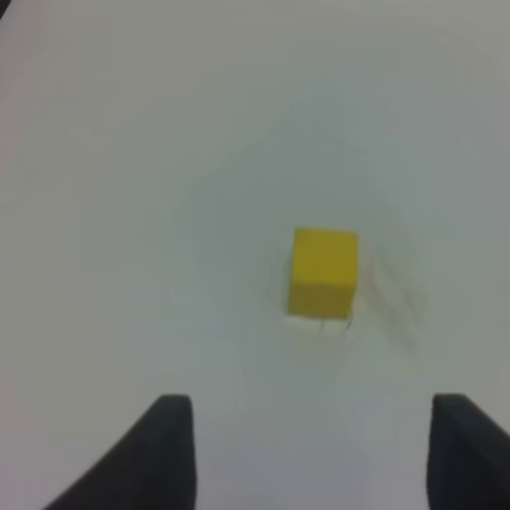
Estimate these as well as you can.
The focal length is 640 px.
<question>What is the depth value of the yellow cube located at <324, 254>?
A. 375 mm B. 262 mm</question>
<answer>A</answer>
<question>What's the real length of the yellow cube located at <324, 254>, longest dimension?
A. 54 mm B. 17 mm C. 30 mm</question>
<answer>A</answer>
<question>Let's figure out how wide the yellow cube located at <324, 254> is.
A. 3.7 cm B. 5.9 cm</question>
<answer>A</answer>
